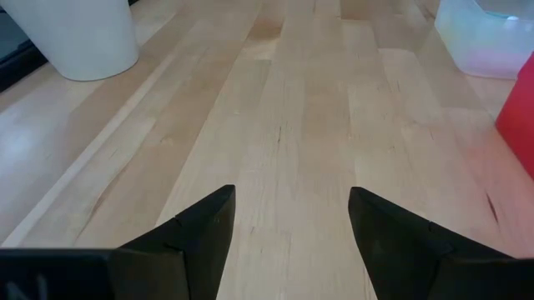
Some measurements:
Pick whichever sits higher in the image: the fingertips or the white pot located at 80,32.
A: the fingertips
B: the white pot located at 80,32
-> B: the white pot located at 80,32
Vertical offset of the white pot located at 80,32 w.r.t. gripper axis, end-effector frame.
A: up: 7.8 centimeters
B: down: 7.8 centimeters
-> A: up: 7.8 centimeters
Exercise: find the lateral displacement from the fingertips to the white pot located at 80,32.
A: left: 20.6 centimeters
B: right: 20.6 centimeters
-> A: left: 20.6 centimeters
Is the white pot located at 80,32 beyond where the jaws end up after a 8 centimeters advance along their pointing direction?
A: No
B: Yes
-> B: Yes
